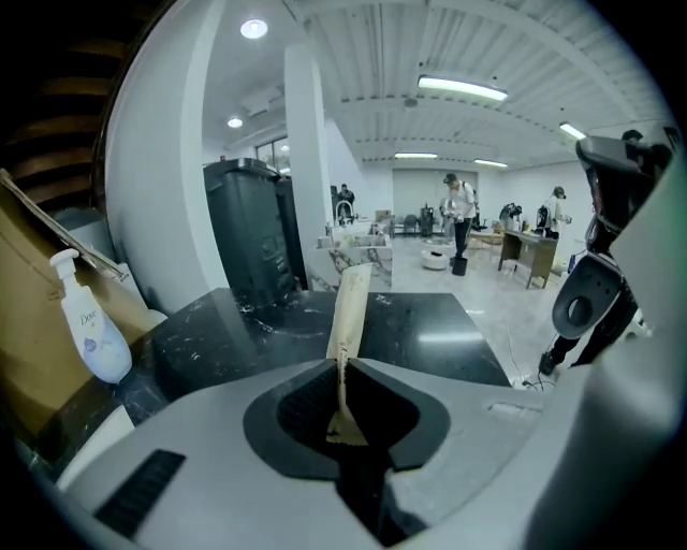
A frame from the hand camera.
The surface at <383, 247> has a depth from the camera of 0.783 m.
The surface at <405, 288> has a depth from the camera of 2.216 m.
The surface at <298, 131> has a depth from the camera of 0.945 m.
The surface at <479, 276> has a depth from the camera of 2.222 m.
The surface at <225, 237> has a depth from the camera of 0.712 m.
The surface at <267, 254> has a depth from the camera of 0.897 m.
